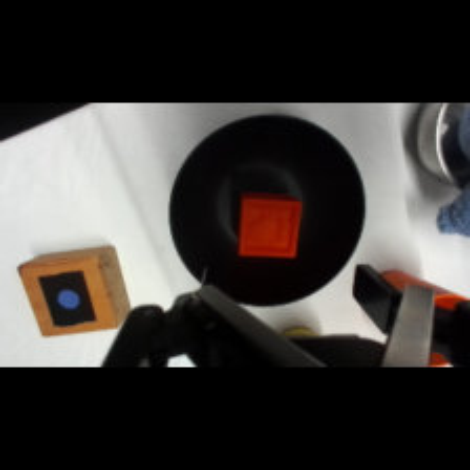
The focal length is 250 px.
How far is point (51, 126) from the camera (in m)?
0.264
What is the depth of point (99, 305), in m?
0.277
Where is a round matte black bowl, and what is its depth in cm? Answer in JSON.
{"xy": [298, 158], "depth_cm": 25.6}
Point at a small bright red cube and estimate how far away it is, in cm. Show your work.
Pixel: (269, 223)
Opposite edges: (242, 224), (299, 227)
Size in the image = √((299 - 242)² + (227 - 224)²) = 57 px
True size ≈ 4.9 cm
Distance from the camera = focal length · true size / size in the image = 250 · 4.9 / 57 = 21.5 cm
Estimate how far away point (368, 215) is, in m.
0.290
